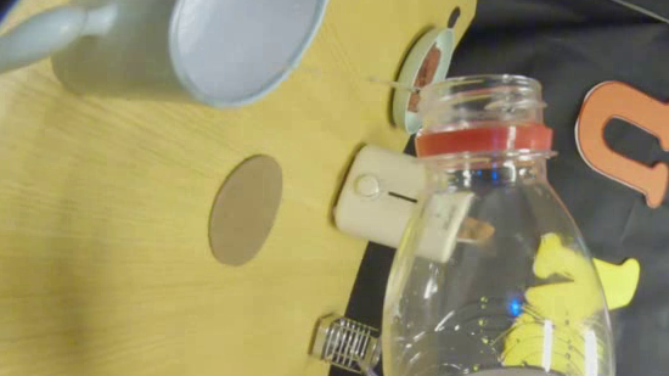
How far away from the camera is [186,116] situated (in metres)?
0.246

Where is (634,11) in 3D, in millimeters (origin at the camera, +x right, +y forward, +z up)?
(762, 830, 663)

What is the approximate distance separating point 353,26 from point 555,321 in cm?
40.4

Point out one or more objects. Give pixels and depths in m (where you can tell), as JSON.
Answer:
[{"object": "cup", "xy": [206, 16]}, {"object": "small pale box", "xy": [376, 194], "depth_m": 0.493}, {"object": "bottle", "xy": [496, 332], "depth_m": 0.073}, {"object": "coaster", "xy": [246, 211], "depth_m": 0.342}, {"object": "table", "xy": [84, 320]}]

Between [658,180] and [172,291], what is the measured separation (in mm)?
1042

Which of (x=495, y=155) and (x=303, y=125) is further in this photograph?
(x=303, y=125)

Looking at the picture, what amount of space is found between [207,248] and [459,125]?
262 mm

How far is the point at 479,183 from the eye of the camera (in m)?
0.085

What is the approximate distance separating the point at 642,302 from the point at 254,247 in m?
0.918

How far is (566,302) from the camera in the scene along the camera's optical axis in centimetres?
7.1

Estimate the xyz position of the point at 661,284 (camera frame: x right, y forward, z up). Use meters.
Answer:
(0.795, 0.715, -0.256)

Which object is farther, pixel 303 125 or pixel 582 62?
pixel 582 62

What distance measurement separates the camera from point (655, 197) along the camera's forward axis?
2.464 ft

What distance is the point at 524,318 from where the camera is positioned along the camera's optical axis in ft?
0.236

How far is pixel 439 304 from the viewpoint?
3.21 inches

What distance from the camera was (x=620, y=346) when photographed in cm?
70.3

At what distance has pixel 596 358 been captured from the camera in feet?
0.223

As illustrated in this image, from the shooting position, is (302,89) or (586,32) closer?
(302,89)
